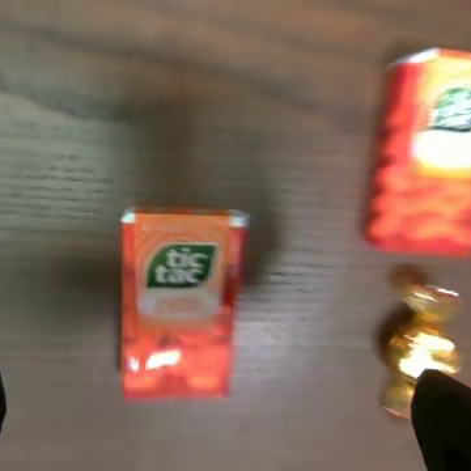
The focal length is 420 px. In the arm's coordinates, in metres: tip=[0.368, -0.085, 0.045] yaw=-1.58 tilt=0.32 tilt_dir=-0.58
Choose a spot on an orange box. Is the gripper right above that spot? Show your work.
Orange box: pixel (183, 242)
Going straight down, the gripper lands at: (179, 318)
Error right in the image ≈ 0.000 m
Error up in the image ≈ 0.026 m
Image right, in the arm's axes = (cos(yaw), sin(yaw)) = (cos(-1.58), sin(-1.58)) = (-0.009, -1.000)
Image up, in the arm's axes = (-sin(yaw), cos(yaw)) = (1.000, -0.009)
Move = error right × image right + error up × image up = 0.000 × (-0.009, -1.000) + 0.026 × (1.000, -0.009) = (0.026, 0.000) m
New position = tip + move = (0.368, -0.085) + (0.026, 0.000) = (0.394, -0.085) m
Distance to move = √(0.026² + 0.000²) = 0.026 m
Lined up (within 0.02 m)? 0.026 ≥ 0.02, so no
